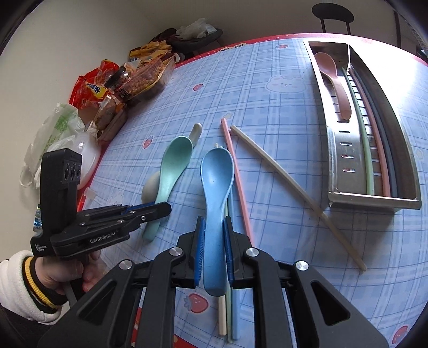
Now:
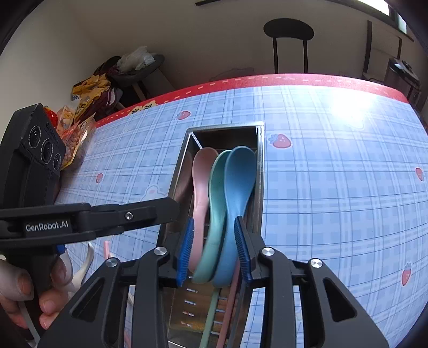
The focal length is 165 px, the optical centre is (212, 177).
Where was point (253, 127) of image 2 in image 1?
[346, 45]
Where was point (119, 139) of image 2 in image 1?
[216, 63]
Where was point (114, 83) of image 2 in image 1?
[174, 49]
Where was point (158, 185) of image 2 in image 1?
[282, 75]
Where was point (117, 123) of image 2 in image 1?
[205, 58]
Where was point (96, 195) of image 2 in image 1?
[197, 97]
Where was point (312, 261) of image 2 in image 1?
on the gripper
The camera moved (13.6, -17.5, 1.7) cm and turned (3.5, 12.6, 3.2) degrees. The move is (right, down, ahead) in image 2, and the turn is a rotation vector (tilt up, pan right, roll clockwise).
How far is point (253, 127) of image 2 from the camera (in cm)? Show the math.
Match in image 1: (346, 45)
Lens distortion: too large to triangulate
Depth by eye ≈ 17.7 cm
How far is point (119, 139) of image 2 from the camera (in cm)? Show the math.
Match in image 1: (216, 63)
Lens distortion: too large to triangulate
Depth by eye ≈ 33.6 cm
